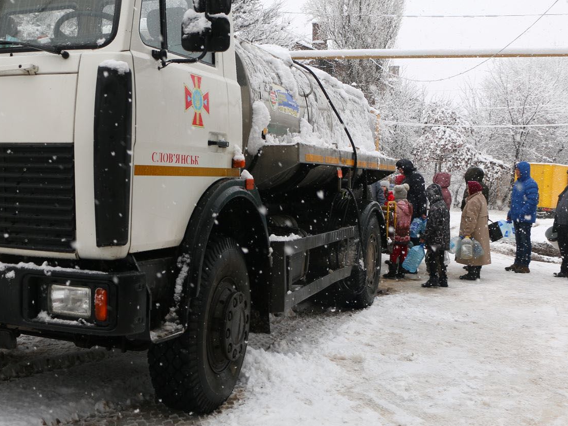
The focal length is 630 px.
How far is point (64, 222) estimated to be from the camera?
2.94 meters

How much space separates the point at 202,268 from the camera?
366 centimetres

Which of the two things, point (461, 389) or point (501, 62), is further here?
point (501, 62)

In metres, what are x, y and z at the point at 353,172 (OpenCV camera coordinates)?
(0.73, -0.44, 6.87)

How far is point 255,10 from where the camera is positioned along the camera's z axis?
21771 millimetres

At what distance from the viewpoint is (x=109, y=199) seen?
2.88 metres

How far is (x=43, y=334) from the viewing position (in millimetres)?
3305

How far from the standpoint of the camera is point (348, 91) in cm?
818

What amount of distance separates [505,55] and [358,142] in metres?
10.5

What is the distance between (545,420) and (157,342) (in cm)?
263

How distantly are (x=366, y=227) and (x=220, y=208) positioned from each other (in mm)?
4065

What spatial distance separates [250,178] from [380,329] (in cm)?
291

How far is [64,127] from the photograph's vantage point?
290 centimetres

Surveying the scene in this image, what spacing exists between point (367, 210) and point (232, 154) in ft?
12.3

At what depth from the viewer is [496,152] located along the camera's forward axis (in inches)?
1611

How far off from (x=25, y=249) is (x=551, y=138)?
134ft

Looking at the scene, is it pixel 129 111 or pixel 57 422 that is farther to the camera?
pixel 57 422

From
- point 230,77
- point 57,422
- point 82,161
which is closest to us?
point 82,161

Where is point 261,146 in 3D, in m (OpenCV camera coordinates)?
(-0.17, -0.51, 4.87)

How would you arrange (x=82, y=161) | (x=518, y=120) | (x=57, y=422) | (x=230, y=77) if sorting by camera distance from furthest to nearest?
(x=518, y=120)
(x=230, y=77)
(x=57, y=422)
(x=82, y=161)

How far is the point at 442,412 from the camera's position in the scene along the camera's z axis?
14.0ft

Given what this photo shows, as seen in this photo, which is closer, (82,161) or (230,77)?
(82,161)

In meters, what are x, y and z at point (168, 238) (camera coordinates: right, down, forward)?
(-0.63, 0.14, 3.42)
